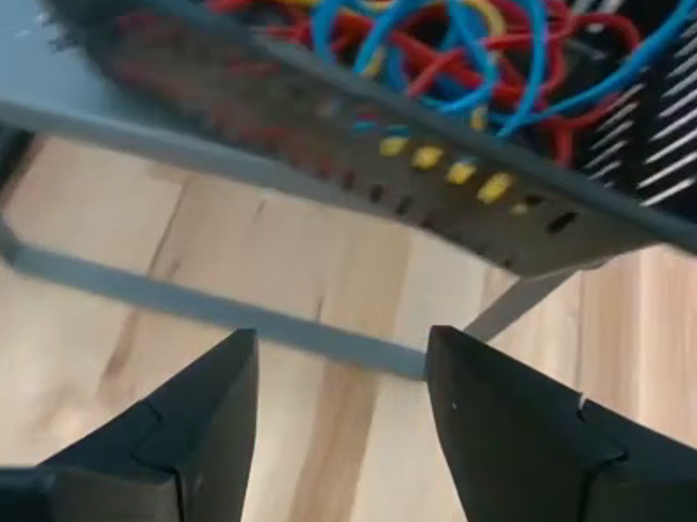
What planar move lines the claw up with the black basket at pixel (659, 185), no forward motion? (in m) 0.070 right / 0.027 up
Still short of the black basket at pixel (659, 185) after the jaws advance 0.06 meters straight ahead? Answer yes or no. No.
